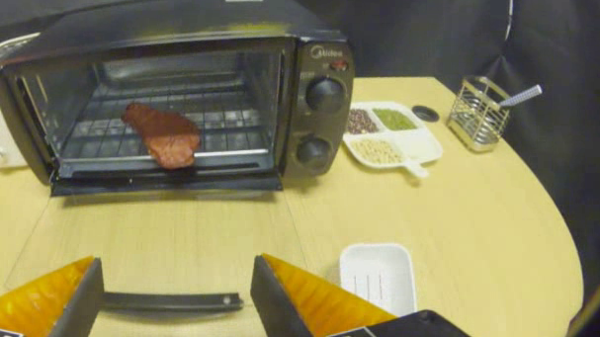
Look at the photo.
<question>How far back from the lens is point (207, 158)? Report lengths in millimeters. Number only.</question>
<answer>343</answer>
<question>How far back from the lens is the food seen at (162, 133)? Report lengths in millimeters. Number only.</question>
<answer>318</answer>
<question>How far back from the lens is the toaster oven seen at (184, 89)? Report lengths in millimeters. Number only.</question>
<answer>436</answer>
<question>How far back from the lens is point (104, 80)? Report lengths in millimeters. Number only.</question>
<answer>412</answer>
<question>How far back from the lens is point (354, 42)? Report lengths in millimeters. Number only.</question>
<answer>658</answer>
